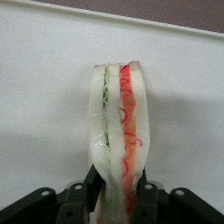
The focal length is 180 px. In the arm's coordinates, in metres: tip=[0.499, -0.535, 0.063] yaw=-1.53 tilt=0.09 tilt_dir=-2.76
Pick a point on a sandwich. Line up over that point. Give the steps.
Sandwich: pixel (117, 134)
Where the gripper would land: (119, 172)
Gap right in the image ~ 0.001 m
Gap up in the image ~ 0.044 m
Image right, in the arm's axes = (cos(yaw), sin(yaw)) = (cos(-1.53), sin(-1.53)) = (0.041, -0.999)
Image up, in the arm's axes = (-sin(yaw), cos(yaw)) = (0.999, 0.041)
Move = gap right * image right + gap up * image up = 0.001 * (0.041, -0.999) + 0.044 * (0.999, 0.041) = (0.044, 0.001) m
Goal = tip + move = (0.499, -0.535) + (0.044, 0.001) = (0.543, -0.534) m
Distance to move = sqrt(0.044**2 + 0.001**2) = 0.044 m
Lined up before moving (within 0.02 m)? 0.044 >= 0.02, so no
